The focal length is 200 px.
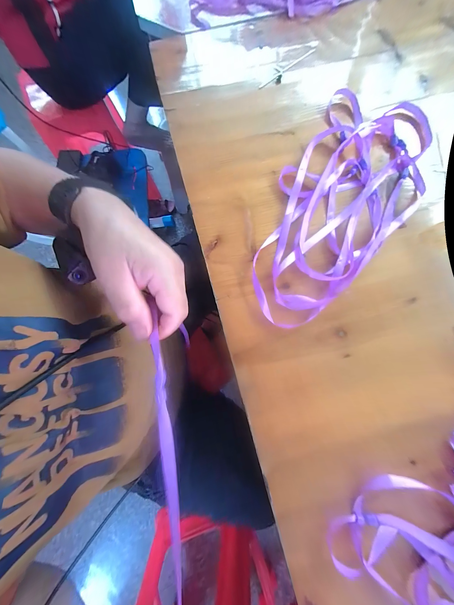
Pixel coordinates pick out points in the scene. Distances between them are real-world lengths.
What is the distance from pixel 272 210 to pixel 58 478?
36.7cm

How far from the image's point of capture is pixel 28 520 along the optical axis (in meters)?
0.152

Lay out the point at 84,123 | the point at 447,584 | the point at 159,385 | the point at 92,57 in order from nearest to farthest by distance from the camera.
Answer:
the point at 159,385 < the point at 447,584 < the point at 92,57 < the point at 84,123

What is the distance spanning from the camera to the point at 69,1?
1.641 ft

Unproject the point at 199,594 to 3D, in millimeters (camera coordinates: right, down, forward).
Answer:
(-104, 1122, 752)

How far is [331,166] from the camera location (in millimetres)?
261

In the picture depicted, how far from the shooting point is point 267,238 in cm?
25.4

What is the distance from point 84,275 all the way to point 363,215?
0.340 m

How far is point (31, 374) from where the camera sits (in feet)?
0.520

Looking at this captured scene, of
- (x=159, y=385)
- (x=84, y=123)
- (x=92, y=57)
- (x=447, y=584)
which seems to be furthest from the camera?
(x=84, y=123)

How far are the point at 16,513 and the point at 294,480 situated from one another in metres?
0.233

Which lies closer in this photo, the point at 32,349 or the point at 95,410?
the point at 32,349

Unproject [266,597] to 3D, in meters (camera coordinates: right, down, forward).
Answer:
(0.143, 1.069, 0.708)

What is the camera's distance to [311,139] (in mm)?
276

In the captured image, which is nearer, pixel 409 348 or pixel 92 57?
pixel 409 348

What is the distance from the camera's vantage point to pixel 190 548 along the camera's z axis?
0.797 meters

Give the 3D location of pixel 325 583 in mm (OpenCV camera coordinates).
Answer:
(90, 257, 179)

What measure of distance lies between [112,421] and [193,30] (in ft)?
2.026

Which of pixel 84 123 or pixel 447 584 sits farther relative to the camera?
pixel 84 123

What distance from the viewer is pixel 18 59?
56.3cm

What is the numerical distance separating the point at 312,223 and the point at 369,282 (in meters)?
0.102

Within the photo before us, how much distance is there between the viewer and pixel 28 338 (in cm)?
15.6

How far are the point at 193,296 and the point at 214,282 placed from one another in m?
0.247
